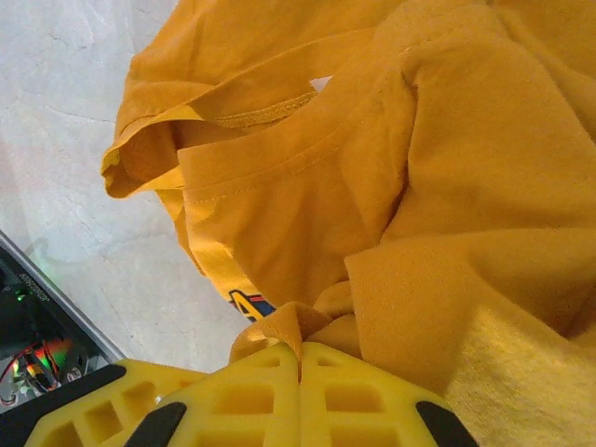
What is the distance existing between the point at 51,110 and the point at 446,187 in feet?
1.036

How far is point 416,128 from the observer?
0.109m

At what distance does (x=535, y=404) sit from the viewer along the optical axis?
0.250 ft

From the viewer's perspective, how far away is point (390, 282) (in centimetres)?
8.6

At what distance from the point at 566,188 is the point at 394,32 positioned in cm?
6.5

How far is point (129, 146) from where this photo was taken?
0.212 meters

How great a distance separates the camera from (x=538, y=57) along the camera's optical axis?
9.9cm

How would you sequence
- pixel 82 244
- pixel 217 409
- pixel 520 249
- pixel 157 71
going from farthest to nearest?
pixel 82 244 > pixel 157 71 > pixel 520 249 > pixel 217 409

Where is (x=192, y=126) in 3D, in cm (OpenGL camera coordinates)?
(-5.6, 5.5, -20.3)

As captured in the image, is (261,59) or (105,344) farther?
(105,344)

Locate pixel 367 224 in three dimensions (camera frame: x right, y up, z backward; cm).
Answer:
(2.8, 0.0, -14.1)

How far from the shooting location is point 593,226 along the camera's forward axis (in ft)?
0.291

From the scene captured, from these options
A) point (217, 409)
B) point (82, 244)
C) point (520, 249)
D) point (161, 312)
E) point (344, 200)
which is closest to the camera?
point (217, 409)

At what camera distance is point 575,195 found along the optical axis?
0.091 m

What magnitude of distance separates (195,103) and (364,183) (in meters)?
0.089

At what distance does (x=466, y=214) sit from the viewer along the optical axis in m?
0.108

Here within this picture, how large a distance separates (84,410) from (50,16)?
0.297 metres

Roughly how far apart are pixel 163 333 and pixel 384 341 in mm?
230

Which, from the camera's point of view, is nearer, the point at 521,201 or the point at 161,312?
the point at 521,201

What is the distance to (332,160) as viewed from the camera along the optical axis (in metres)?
0.155

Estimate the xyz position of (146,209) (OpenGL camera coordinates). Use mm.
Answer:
(-103, 10, -256)
